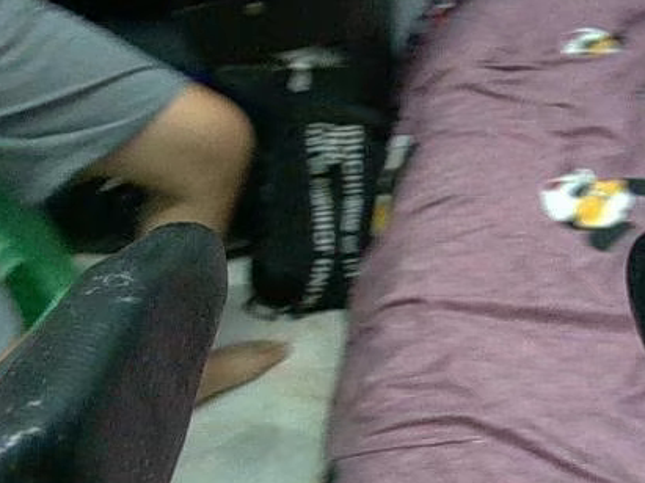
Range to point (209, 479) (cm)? 94.3
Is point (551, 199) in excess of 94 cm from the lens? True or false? False.
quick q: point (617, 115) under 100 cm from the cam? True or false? True.
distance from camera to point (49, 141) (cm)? 69.7
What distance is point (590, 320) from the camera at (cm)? 52.8
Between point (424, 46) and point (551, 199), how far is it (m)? 0.529
